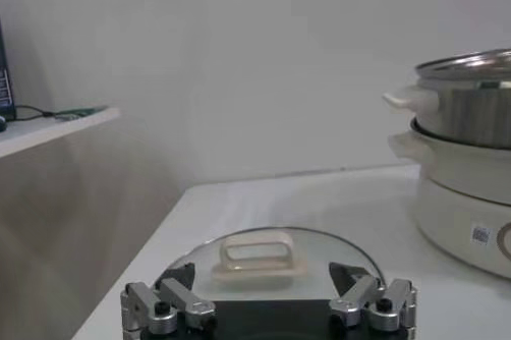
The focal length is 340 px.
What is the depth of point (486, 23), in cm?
61.2
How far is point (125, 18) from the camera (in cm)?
69.5
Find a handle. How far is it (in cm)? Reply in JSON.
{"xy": [412, 98], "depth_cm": 37.9}
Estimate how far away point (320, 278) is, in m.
0.406
